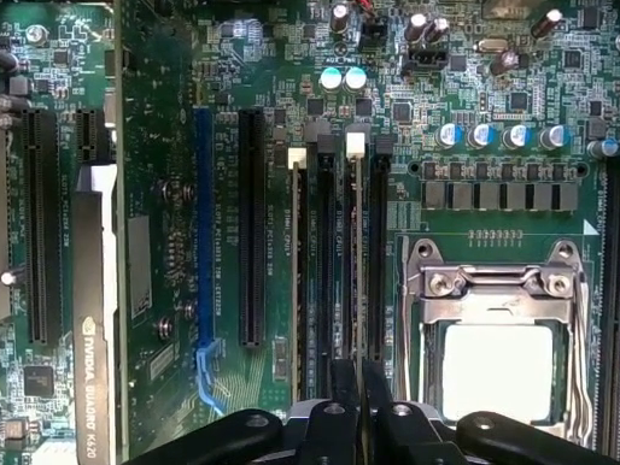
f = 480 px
How far is the CPU socket at x=497, y=343 located from the point at x=544, y=321, in meters?
0.021

Give me the range from the camera to the CPU socket at x=497, y=343. I need it in meters.
0.181

Determine the distance from the point at x=100, y=109 to the point at x=250, y=389. I need it in meters.
0.126

Can you tell how far the point at x=113, y=353 is from the camera, in meters?
0.121

Camera distance of the point at x=100, y=109, in meters?
0.186

What distance is the point at x=493, y=147 from the camera at, in meters?
0.183

